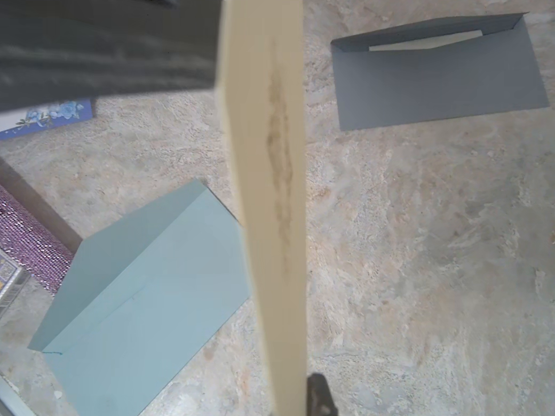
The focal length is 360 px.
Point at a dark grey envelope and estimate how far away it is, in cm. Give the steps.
Pixel: (470, 77)
Edges: (335, 81), (535, 57)
Span in pixels = √((535 - 335)² + (81 - 57)²) = 201 px
Actual span ≈ 22.6 cm
Distance = focal length · actual span / span in pixels = 360 · 22.6 / 201 = 40.5 cm
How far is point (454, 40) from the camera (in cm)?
42.1
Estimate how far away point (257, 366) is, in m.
0.34
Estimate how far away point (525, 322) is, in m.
0.32
